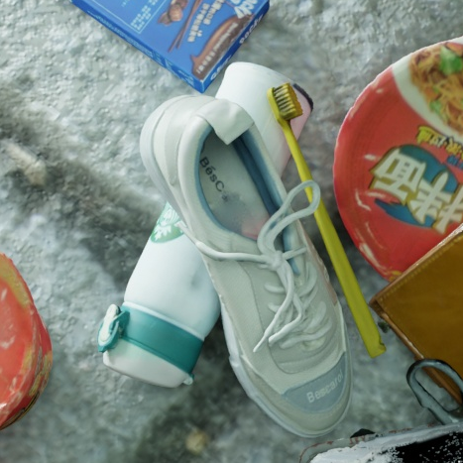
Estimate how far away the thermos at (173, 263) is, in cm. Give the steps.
Edges: (272, 69), (136, 380)
Actual size across the line of sight ~ 23.1 cm
Size in the image = sqrt((272 - 136)**2 + (380 - 69)**2) = 339 px
Focal length ~ 910 px
Depth = focal length * actual size / size in the image = 910 * 23.1 / 339 = 62.0 cm
